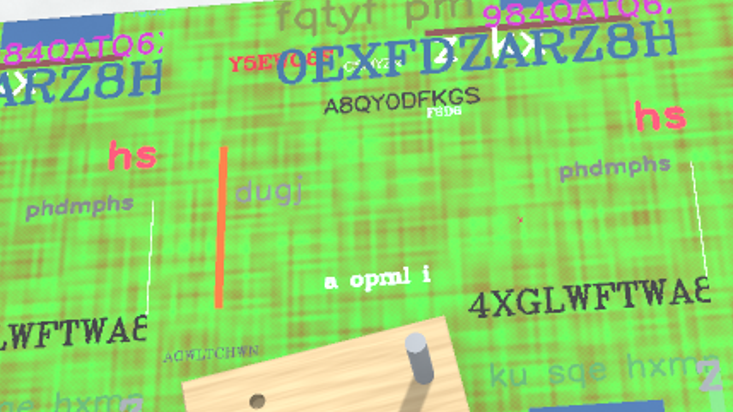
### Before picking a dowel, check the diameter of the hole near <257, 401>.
0.4 cm

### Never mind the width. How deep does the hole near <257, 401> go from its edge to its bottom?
0.4 cm

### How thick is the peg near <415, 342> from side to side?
0.5 cm

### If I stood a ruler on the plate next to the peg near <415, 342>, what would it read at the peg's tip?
2.4 cm

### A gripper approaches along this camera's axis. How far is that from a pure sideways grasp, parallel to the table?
61°

